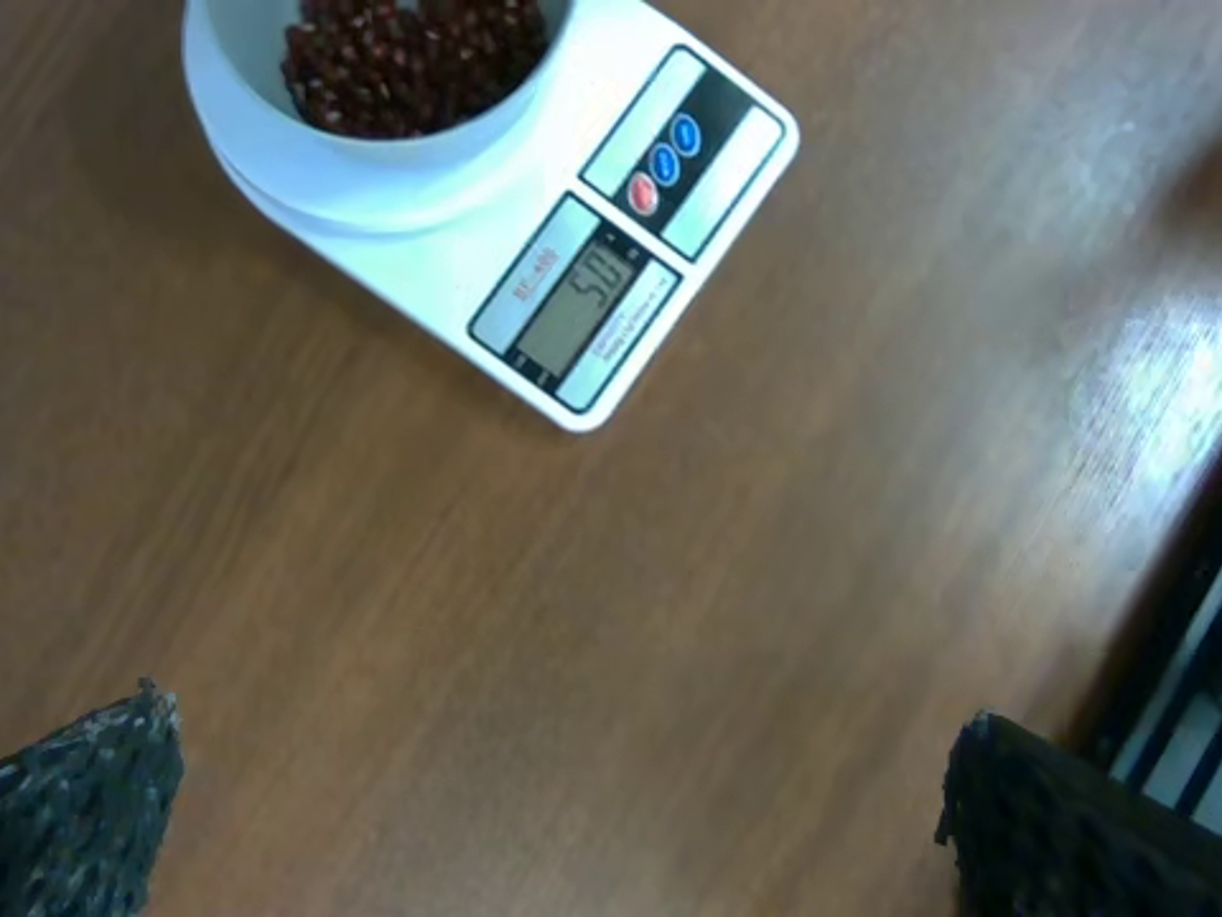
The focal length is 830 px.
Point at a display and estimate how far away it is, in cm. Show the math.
Location: (594, 281)
Opposite edges: (535, 364), (616, 252)
Size in pixels = √((616 − 535)² + (364 − 252)²) = 138 px
Physical size ≈ 5.3 cm
Distance = focal length × physical size ÷ size in pixels = 830 × 5.3 ÷ 138 = 31.9 cm
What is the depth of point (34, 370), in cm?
33.1
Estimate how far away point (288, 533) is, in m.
0.326
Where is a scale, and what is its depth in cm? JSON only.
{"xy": [538, 243], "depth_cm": 31.4}
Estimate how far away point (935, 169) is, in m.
0.340
